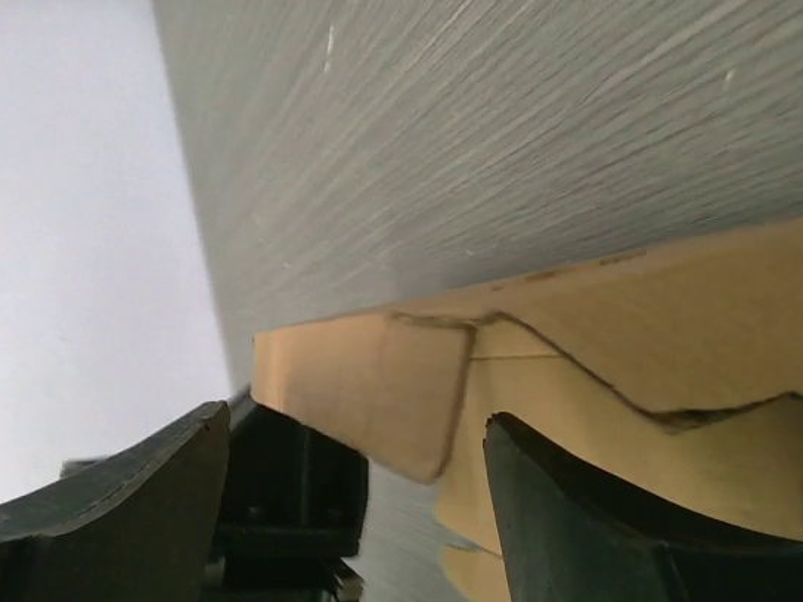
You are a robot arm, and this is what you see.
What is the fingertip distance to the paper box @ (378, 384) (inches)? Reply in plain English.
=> The paper box @ (378, 384) is located 0.8 inches from the end effector's fingertips.
